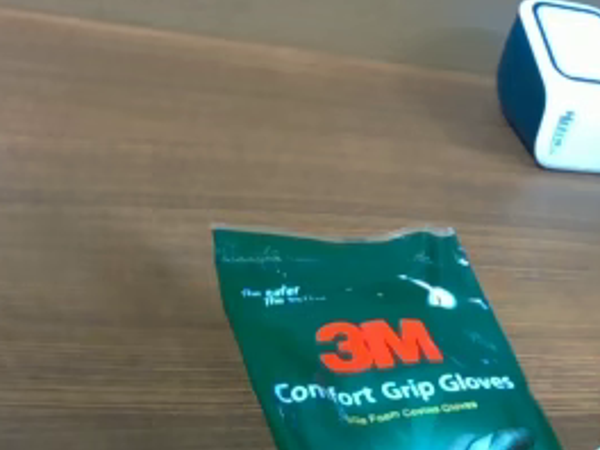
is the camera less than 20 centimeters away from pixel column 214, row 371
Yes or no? No.
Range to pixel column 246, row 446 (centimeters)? 30.0 centimeters.
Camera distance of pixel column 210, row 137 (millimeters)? 489 millimeters.
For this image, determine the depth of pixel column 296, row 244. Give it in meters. 0.375 meters.
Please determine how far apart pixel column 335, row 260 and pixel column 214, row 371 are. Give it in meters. 0.085 meters.
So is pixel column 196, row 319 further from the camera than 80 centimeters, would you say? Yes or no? No.
